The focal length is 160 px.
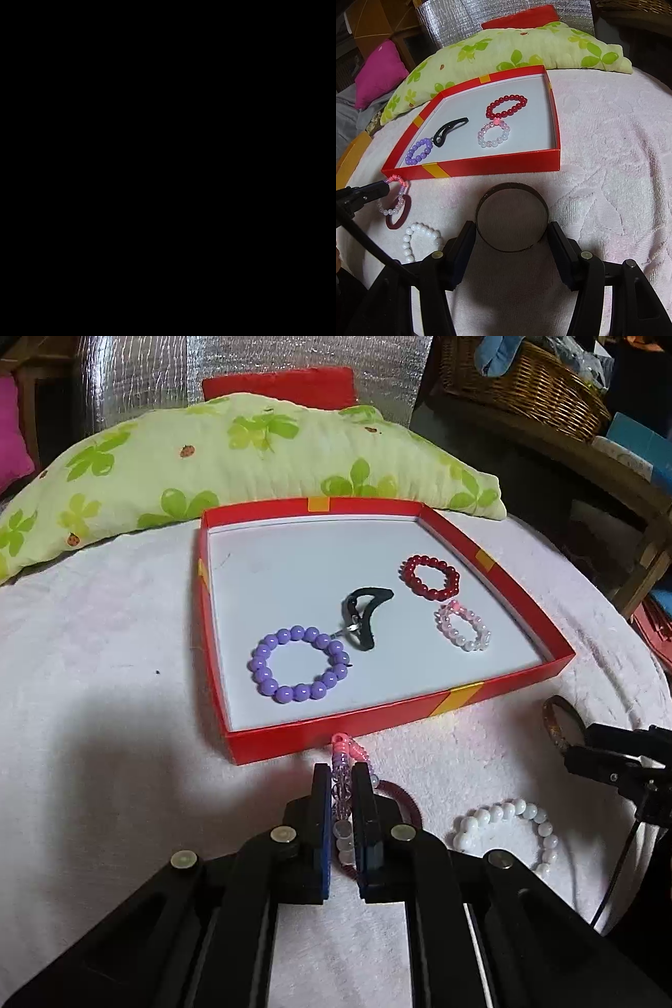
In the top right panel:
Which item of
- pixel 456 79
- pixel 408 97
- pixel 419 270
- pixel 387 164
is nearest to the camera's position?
pixel 419 270

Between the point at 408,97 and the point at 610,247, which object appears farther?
the point at 408,97

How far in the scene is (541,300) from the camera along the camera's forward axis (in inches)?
3.36

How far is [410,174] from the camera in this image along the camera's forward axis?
194 millimetres

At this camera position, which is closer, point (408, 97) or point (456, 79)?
point (456, 79)

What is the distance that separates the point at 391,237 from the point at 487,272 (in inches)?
5.85

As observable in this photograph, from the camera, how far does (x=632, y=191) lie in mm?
114

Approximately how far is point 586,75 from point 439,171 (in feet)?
1.202

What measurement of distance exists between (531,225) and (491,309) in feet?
0.262

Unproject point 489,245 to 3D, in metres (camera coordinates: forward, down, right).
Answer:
(0.123, 0.065, -0.013)

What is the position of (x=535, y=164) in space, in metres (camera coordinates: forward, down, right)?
(0.146, -0.004, 0.029)

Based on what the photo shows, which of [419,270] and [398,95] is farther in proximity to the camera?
[398,95]

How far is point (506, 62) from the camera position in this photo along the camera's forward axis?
34.3 cm

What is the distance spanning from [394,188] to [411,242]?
0.117 meters

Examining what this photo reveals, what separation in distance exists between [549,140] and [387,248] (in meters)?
0.253

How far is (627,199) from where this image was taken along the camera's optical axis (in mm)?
112

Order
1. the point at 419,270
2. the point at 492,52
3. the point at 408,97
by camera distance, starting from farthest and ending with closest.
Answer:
the point at 408,97
the point at 492,52
the point at 419,270

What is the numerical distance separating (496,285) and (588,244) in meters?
0.080

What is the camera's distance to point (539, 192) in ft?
0.465

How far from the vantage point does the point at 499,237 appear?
0.124 metres

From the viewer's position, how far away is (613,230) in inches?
3.93

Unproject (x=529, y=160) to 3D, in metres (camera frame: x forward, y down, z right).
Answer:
(0.143, -0.007, 0.023)

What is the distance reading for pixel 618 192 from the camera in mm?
118
